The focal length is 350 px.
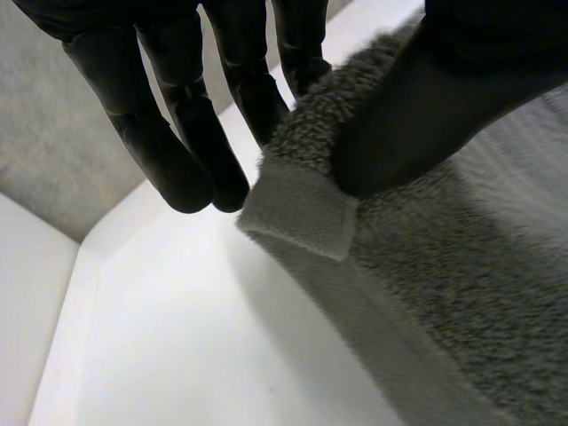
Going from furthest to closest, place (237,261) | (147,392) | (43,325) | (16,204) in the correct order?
(16,204) > (43,325) > (237,261) > (147,392)

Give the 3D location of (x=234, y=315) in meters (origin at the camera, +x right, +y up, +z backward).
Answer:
(-0.034, -0.067, -0.235)

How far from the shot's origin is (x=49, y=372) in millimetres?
337

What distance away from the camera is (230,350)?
21.5 centimetres

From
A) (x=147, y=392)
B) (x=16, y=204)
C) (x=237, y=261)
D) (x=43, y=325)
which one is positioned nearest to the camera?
(x=147, y=392)

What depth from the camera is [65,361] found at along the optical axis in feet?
1.09

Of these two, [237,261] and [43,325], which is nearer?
[237,261]

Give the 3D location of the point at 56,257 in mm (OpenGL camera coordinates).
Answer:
(-315, -58, -477)

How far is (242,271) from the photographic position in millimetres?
263

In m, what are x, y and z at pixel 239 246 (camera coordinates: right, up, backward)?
(-0.037, -0.025, -0.287)

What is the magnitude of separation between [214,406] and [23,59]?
0.48 meters

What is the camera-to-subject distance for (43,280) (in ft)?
1.40

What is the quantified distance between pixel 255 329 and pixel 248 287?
3.8 centimetres

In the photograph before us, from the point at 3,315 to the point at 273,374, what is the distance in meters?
0.33

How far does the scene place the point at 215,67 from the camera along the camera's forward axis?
0.51 m

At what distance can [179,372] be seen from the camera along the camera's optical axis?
0.747 ft

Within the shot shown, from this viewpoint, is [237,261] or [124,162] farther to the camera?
[124,162]

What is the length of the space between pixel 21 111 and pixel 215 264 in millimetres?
377

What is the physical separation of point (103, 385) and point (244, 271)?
5.70 inches

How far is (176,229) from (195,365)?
182mm

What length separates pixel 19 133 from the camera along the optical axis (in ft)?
1.52

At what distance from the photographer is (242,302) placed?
0.785 feet

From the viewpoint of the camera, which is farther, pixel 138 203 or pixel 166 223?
pixel 138 203
